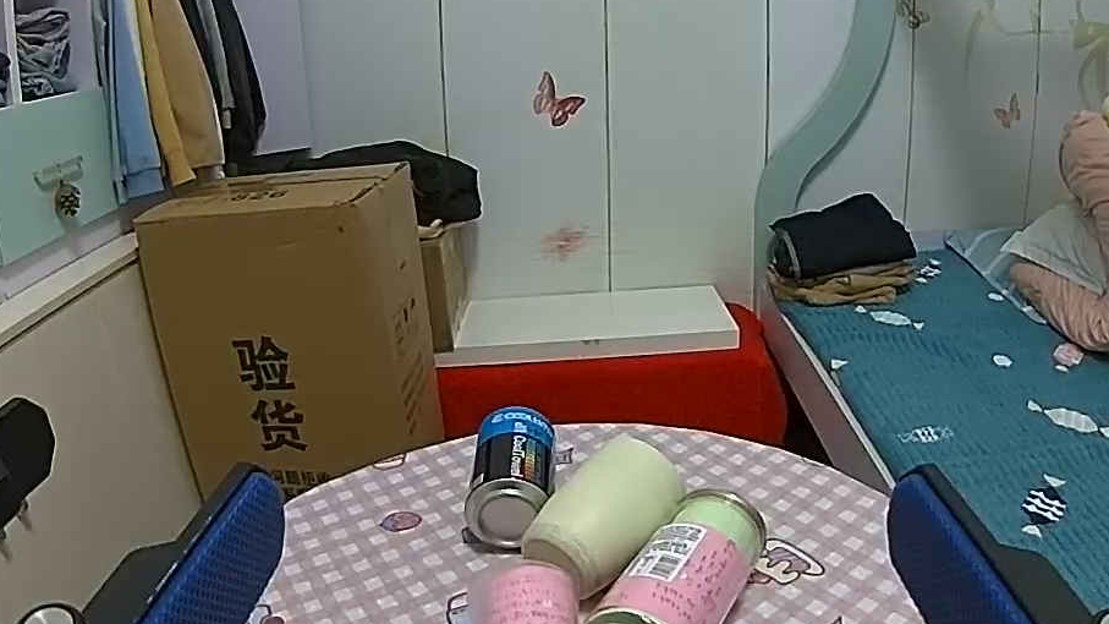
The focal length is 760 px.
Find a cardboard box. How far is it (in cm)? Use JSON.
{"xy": [440, 240], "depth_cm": 158.1}
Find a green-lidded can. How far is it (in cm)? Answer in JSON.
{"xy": [664, 609], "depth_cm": 37.5}
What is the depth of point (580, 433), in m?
0.685
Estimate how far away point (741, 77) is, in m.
1.771
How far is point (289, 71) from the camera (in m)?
1.671
